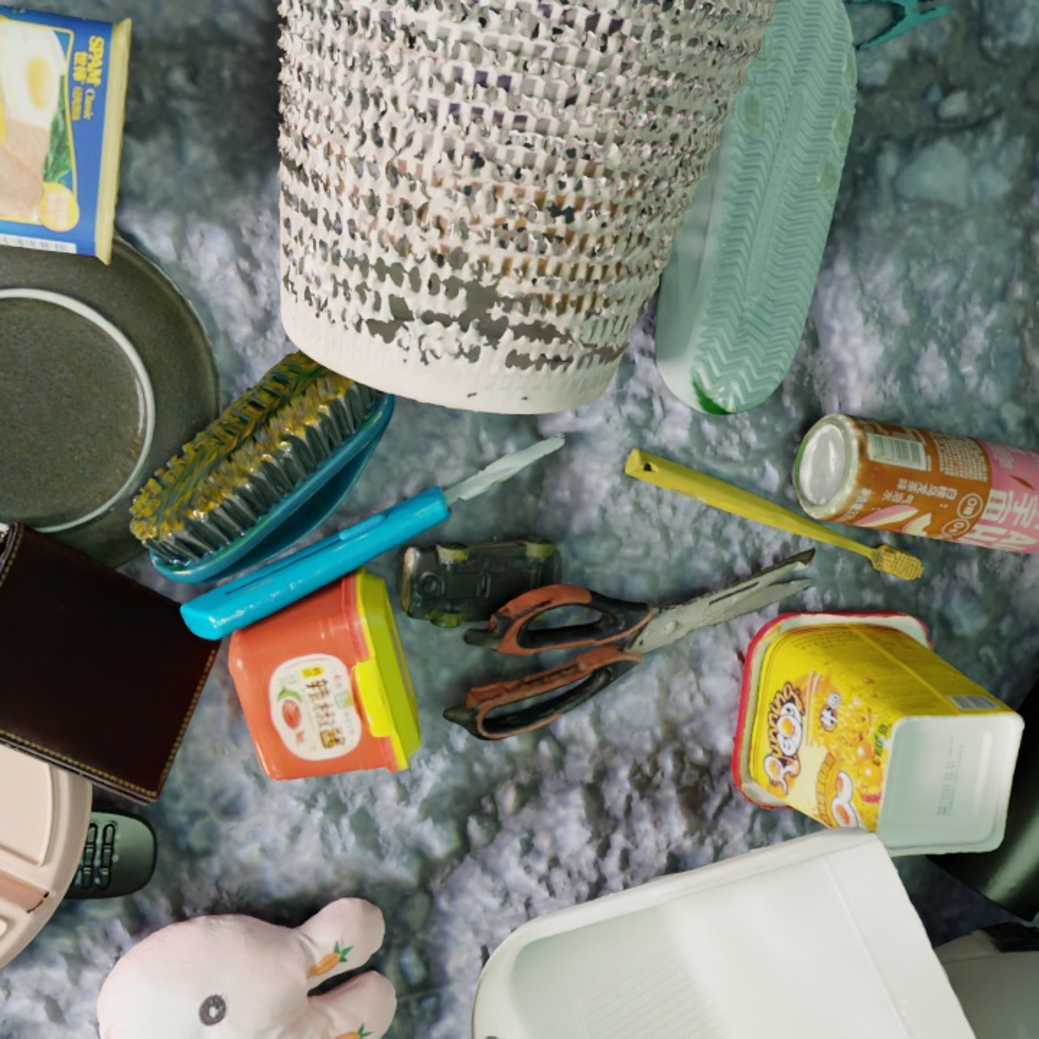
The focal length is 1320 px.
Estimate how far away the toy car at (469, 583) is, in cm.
68.0
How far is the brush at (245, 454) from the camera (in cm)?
63.1
